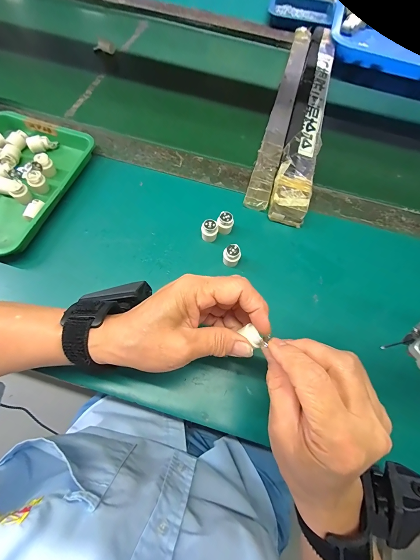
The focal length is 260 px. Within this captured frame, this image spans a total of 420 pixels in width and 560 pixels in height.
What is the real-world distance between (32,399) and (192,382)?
928 millimetres

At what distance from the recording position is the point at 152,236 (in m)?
0.344

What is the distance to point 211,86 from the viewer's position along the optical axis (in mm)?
550

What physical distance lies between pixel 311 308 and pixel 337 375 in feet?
0.523

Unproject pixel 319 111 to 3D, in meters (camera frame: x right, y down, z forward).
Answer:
(0.184, -0.283, 0.433)

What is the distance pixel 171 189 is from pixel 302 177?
0.618 feet

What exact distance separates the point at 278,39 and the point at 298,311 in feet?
2.083

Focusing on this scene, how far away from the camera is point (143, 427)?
390 millimetres

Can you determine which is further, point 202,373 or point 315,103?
point 315,103

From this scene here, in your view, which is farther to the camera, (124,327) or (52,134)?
(52,134)

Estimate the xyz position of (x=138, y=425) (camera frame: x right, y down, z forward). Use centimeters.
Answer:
(-10.9, 22.2, 39.4)

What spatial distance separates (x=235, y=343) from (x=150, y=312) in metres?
0.071

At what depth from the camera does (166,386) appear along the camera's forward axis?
0.274 meters

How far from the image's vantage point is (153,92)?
0.506 metres

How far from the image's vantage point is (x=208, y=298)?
0.632 feet

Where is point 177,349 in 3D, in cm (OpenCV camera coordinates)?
(-2.3, 4.9, 18.3)

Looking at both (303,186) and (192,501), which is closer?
(192,501)

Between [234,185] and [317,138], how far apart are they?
0.499 feet

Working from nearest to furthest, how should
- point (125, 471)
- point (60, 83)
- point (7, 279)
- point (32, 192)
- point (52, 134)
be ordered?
1. point (125, 471)
2. point (7, 279)
3. point (32, 192)
4. point (52, 134)
5. point (60, 83)

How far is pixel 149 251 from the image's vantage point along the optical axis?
0.336 metres

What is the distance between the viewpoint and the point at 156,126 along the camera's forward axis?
0.510 meters

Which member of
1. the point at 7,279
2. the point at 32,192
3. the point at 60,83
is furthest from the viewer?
the point at 60,83

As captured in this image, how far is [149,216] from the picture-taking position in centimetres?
35.6
